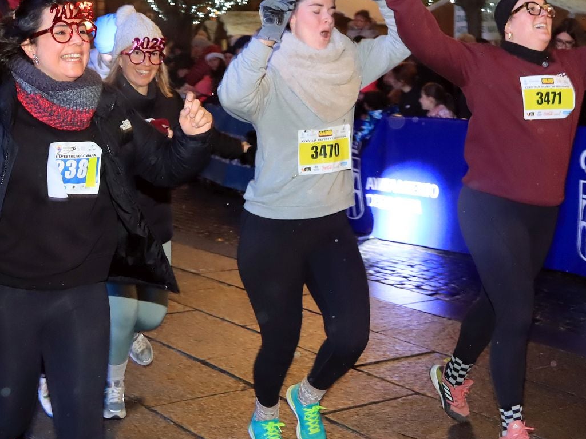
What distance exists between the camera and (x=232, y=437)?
16.4 feet

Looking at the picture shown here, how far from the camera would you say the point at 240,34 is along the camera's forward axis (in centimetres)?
2304

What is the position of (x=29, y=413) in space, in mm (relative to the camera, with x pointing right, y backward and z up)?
(-904, -3784, -667)

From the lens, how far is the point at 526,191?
467 cm

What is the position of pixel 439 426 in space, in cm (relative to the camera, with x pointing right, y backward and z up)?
(70, -518, -98)

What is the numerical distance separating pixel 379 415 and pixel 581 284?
12.3 ft

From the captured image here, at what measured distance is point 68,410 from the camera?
3.50 m

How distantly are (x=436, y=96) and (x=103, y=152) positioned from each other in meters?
7.03

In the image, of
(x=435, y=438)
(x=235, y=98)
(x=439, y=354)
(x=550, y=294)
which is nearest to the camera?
(x=235, y=98)

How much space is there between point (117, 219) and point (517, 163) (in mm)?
1829

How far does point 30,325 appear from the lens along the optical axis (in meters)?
3.55

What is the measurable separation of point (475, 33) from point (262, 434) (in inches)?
630

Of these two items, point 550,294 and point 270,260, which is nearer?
point 270,260

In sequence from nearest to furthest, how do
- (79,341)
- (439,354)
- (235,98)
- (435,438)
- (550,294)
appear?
(79,341) < (235,98) < (435,438) < (439,354) < (550,294)

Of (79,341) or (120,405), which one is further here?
(120,405)

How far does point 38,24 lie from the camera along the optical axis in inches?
138

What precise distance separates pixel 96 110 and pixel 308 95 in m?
1.03

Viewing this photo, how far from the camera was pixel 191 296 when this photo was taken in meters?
7.89

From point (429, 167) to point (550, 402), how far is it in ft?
15.2

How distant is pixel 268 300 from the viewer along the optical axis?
4.44 m

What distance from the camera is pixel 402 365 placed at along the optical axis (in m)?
6.20

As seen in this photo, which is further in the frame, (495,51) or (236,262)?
(236,262)

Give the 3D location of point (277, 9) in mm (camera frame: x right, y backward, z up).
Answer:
(-58, -4141, 787)
